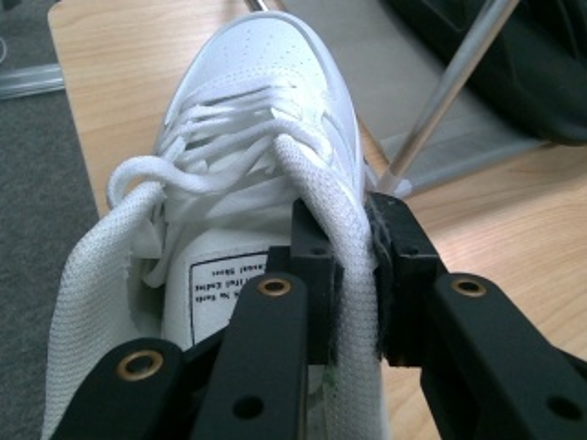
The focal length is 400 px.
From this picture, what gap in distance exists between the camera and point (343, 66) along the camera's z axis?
313 millimetres

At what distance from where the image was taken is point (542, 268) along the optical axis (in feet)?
0.85

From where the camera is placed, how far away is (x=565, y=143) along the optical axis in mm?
292

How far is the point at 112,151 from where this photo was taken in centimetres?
24.5

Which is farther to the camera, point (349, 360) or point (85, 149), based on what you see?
point (85, 149)

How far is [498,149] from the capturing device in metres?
0.29

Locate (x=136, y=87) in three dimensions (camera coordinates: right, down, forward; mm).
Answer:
(-106, -90, 271)

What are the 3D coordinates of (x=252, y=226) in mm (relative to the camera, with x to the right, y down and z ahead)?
(-13, 2, 126)

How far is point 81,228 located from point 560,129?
2.988 feet

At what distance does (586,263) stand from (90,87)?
356 mm

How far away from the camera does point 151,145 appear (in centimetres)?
25.1

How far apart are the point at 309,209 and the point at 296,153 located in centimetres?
1.5

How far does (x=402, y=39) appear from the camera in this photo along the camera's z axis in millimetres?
345

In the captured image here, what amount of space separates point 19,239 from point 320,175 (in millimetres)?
971

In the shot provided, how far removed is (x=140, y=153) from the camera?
24.7cm

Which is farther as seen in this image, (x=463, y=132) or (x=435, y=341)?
(x=463, y=132)

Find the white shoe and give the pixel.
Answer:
[257,138]

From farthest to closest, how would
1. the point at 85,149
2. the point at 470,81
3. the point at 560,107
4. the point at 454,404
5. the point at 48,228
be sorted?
1. the point at 48,228
2. the point at 470,81
3. the point at 560,107
4. the point at 85,149
5. the point at 454,404
